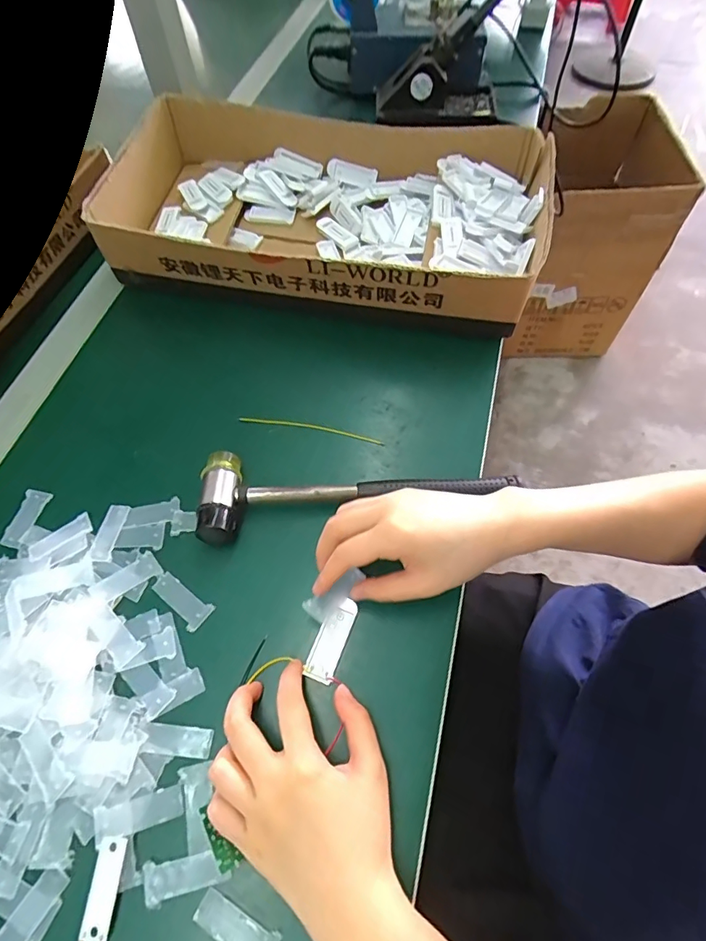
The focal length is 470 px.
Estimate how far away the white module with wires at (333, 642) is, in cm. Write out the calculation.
Endpoints: (346, 598), (316, 682)
Physical size ~ 6.2 cm
Size in pixels = sqrt((346 - 316)**2 + (682 - 598)**2) = 89 px
Distance = focal length * physical size / size in pixels = 470 * 6.2 / 89 = 32.7 cm
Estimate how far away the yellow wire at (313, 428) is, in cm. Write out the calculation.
Endpoints: (240, 417), (381, 440)
Physical size ~ 12.5 cm
Size in pixels = sqrt((381 - 240)**2 + (440 - 417)**2) = 143 px
Distance = focal length * physical size / size in pixels = 470 * 12.5 / 143 = 41.1 cm
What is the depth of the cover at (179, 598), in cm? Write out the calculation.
Endpoints: (154, 583), (205, 621)
Physical size ~ 4.6 cm
Size in pixels = sqrt((205 - 154)**2 + (621 - 583)**2) = 64 px
Distance = focal length * physical size / size in pixels = 470 * 4.6 / 64 = 33.8 cm
